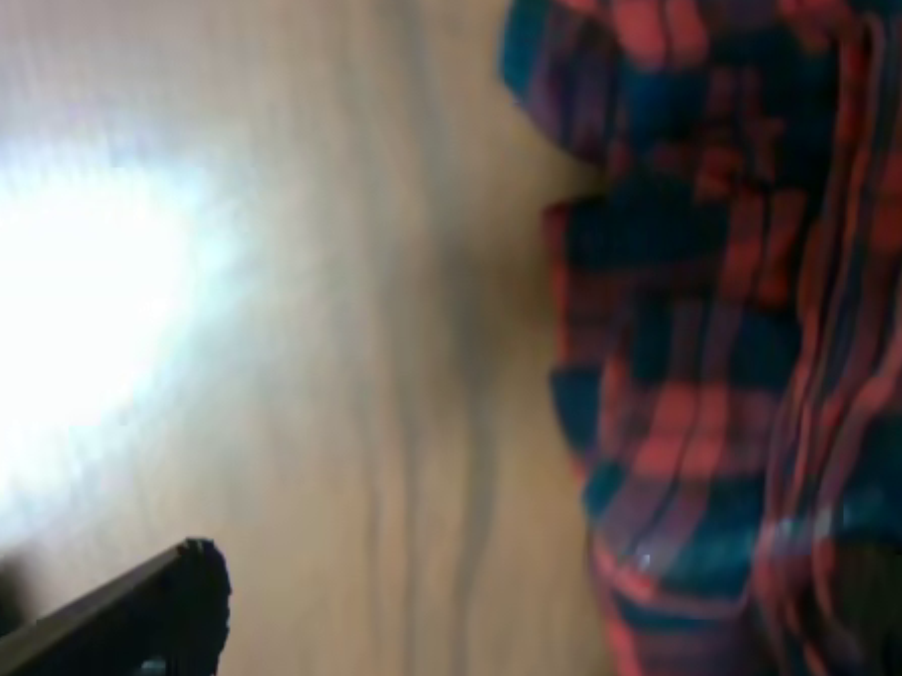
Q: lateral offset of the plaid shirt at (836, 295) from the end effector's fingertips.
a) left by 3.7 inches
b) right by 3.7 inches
b

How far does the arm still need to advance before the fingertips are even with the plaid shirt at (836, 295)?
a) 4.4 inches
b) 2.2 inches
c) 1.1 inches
a

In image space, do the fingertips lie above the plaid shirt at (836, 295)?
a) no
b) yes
a

